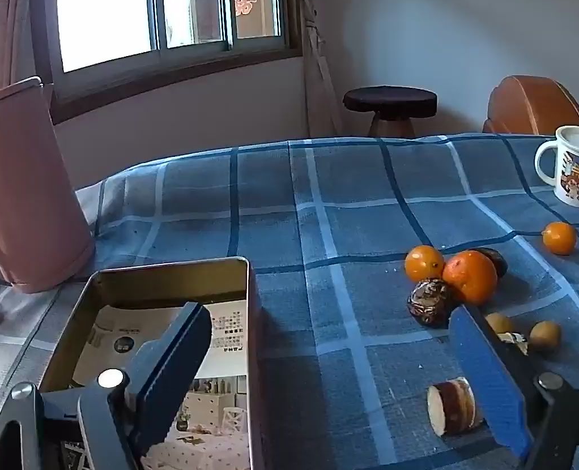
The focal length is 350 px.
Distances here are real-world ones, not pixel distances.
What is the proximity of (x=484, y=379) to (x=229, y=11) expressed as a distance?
6.592ft

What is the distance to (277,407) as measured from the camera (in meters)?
0.211

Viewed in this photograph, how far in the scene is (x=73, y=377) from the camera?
21.7 centimetres

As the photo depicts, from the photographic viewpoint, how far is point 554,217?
0.359m

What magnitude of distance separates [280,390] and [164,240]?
0.800 feet

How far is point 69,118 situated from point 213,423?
1.147 m

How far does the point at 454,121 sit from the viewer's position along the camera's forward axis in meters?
2.314

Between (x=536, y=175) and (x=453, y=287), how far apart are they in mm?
330

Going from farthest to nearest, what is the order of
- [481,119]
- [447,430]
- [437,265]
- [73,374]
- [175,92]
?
[481,119]
[175,92]
[437,265]
[73,374]
[447,430]

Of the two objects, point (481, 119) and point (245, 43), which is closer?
point (245, 43)

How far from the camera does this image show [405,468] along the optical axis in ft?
0.521

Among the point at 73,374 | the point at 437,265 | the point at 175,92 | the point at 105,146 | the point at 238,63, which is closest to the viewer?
the point at 73,374

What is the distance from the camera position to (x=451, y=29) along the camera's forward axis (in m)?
1.960

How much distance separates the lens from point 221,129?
1.713 meters

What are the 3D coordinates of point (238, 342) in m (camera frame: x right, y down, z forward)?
(-0.041, 0.084, 0.263)

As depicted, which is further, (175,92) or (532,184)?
(175,92)

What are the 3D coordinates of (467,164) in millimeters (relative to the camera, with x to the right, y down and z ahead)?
(253, -99, 445)

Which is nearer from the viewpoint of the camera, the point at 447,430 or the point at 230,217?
the point at 447,430

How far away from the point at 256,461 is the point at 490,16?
8.818 ft

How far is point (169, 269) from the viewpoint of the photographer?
0.285 m

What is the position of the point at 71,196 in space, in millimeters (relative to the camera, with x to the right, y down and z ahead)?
(-273, -43, 370)

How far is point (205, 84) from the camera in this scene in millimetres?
1531

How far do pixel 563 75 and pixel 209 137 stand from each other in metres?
2.424
